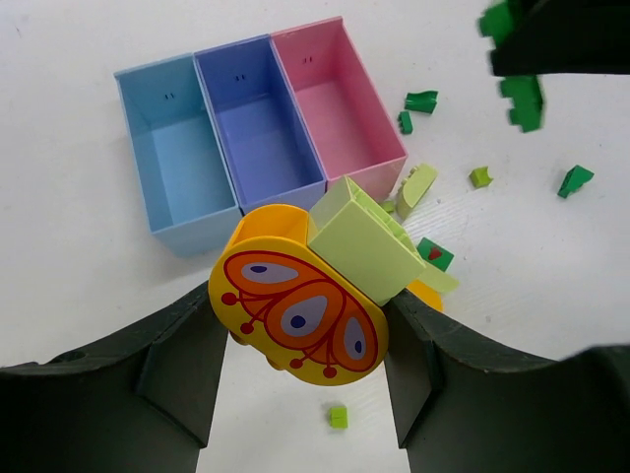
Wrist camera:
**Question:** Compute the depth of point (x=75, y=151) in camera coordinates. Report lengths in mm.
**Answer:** 406mm.

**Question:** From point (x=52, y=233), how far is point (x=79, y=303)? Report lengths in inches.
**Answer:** 3.1in.

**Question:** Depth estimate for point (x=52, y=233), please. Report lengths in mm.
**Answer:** 376mm.

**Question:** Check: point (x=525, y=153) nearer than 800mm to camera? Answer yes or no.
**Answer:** Yes.

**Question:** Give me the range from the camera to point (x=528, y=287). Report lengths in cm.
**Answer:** 36.6cm.

